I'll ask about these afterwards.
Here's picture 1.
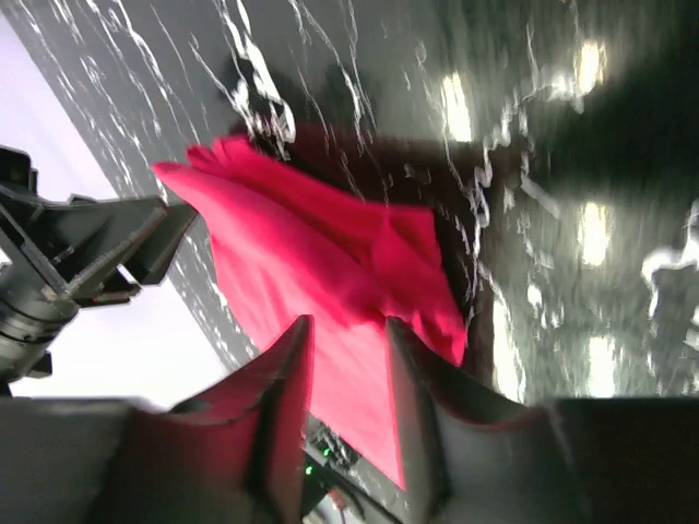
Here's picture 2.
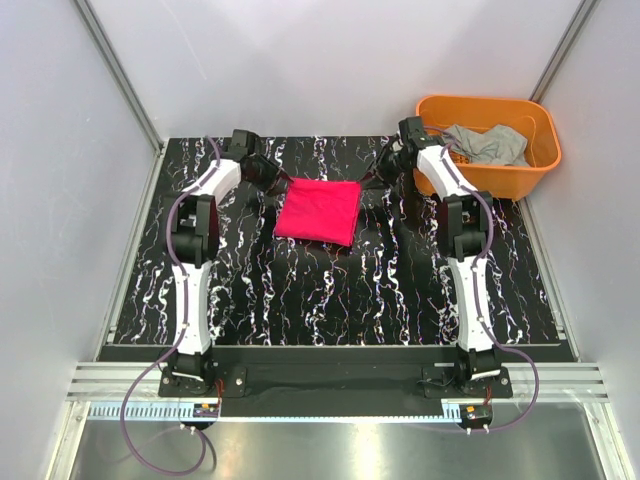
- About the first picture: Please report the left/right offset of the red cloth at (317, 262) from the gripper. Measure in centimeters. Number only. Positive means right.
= -1.5
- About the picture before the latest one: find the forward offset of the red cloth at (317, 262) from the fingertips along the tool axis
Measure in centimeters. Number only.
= 5.1
